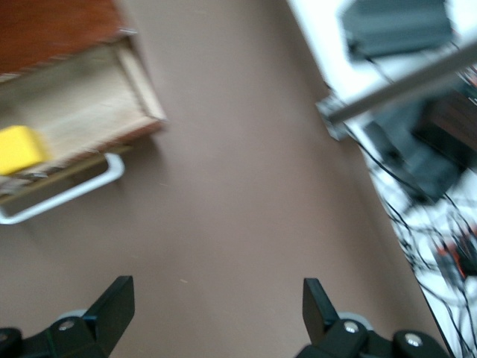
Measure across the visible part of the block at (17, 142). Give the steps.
Real size: about 5.7 cm
Edge pixels: (11, 126), (27, 168)
Size in pixels = sqrt((27 - 11)^2 + (168 - 126)^2) = 45 px
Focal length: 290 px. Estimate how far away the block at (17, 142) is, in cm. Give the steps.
Depth = focal length * real size / size in pixels = 290 * 5.7 / 45 = 36.7 cm
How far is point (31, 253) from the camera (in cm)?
50.3
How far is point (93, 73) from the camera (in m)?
0.41
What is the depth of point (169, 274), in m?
0.55
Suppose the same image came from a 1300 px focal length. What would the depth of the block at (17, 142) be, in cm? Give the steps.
Depth = focal length * real size / size in pixels = 1300 * 5.7 / 45 = 164.7 cm
